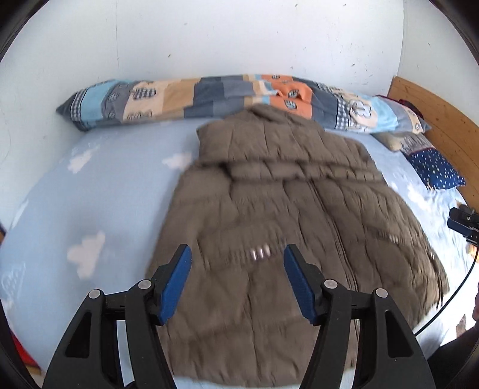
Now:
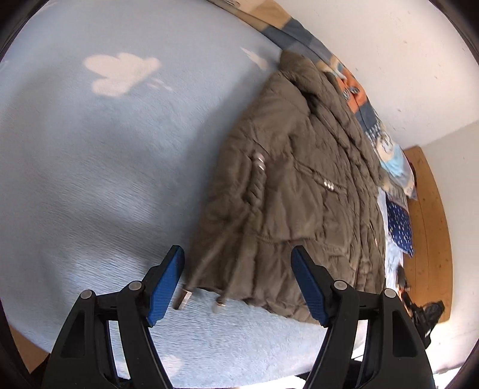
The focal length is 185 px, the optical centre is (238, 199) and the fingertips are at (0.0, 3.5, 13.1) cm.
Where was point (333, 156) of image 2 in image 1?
[270, 207]
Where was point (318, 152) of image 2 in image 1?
[234, 231]
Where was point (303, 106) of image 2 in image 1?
[215, 186]
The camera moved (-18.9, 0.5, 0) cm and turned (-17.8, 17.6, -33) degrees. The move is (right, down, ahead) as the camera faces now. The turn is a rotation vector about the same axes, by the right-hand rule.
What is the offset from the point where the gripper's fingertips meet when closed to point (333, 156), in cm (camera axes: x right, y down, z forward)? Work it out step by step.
Match in image 1: (270, 207)
Lens distortion: too large to triangulate
Estimated depth: about 27.8 cm
Right of the camera: about 16.3 cm
Down from the camera: about -7.4 cm
From the fingertips = (right, down, depth) - fingertips = (16.3, -7.4, 27.8) - (0.0, 3.5, 13.1) = (16.3, -10.9, 14.7) cm
If I closed now, would that point be between the fingertips? no
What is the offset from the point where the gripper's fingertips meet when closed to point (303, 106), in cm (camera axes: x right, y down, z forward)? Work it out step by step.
Match in image 1: (215, 186)
Lens distortion: too large to triangulate
Estimated depth: about 27.0 cm
Right of the camera: about 11.0 cm
Down from the camera: about -15.9 cm
From the fingertips = (right, down, depth) - fingertips = (11.0, -15.9, 27.0) - (0.0, 3.5, 13.1) = (11.0, -19.4, 13.9) cm
If I closed now, would that point be between the fingertips? no
